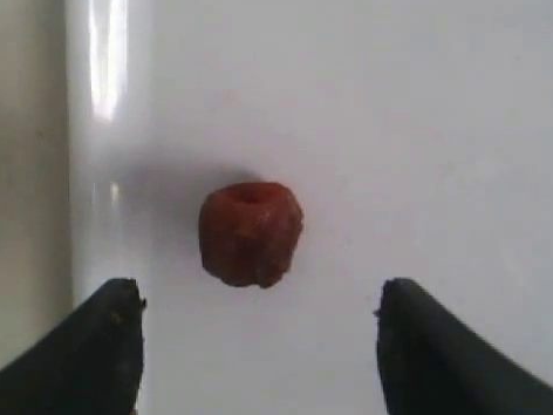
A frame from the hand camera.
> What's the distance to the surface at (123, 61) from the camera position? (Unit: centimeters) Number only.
14.5
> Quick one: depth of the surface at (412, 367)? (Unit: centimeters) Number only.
10.2
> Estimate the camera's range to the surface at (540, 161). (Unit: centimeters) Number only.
13.4
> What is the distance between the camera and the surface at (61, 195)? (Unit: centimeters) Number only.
16.4
